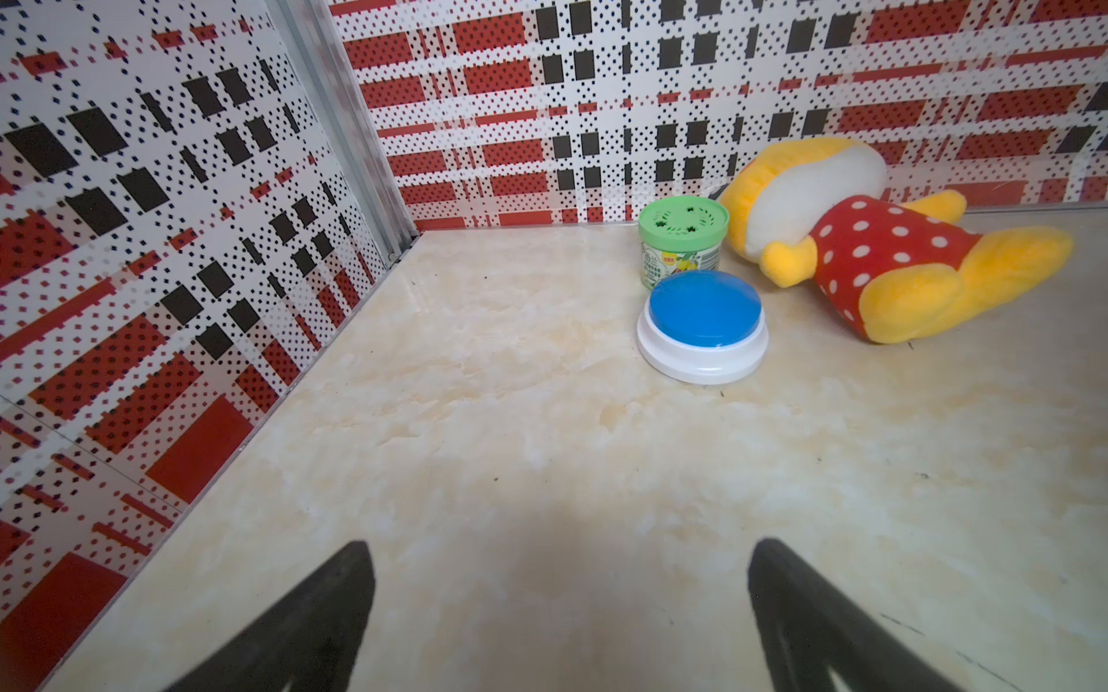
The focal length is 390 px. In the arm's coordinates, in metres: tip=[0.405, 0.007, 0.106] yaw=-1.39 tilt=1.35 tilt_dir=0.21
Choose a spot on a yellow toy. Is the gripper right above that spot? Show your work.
Yellow toy: at (906, 275)
Spot straight below the gripper: (592, 675)
Gap right in the picture: about 0.191 m
Gap up in the picture: about 0.149 m
Picture right, in the arm's axes = (cos(yaw), sin(yaw)) = (cos(-1.39), sin(-1.39)) = (0.180, -0.984)
Picture up, in the arm's axes = (-sin(yaw), cos(yaw)) = (0.984, 0.180)
Move = gap right * picture right + gap up * picture up = 0.191 * (0.180, -0.984) + 0.149 * (0.984, 0.180) = (0.181, -0.161) m
Goal = tip + move = (0.405, 0.007) + (0.181, -0.161) = (0.586, -0.154) m
Distance to move = sqrt(0.181^2 + (-0.161)^2) = 0.242 m
Lined up (within 0.02 m)? 0.242 >= 0.02, so no
